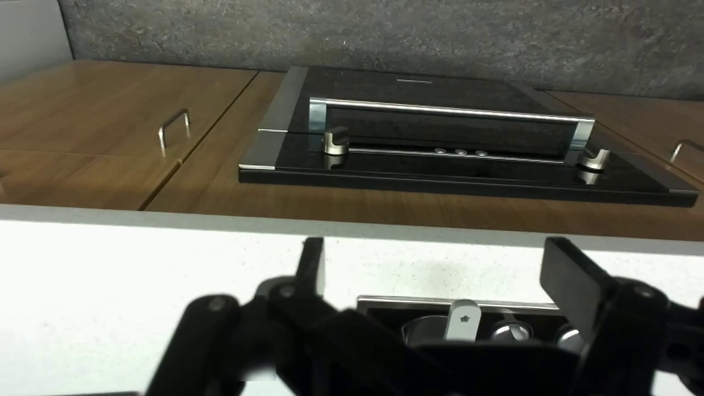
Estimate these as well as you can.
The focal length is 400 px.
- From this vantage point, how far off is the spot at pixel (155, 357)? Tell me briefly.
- Estimated at 44.7 cm.
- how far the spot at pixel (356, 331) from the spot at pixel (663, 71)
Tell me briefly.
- Estimated: 144.7 cm.
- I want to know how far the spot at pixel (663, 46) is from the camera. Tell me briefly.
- It's roughly 112.9 cm from the lens.
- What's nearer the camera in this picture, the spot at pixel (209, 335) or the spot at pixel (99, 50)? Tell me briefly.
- That would be the spot at pixel (209, 335).
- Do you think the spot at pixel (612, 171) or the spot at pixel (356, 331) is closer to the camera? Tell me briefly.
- Going with the spot at pixel (356, 331).
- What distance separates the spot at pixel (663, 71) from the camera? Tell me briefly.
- Roughly 116.1 cm from the viewpoint.
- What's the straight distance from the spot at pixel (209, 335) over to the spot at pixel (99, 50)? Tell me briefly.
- They're about 139.6 cm apart.
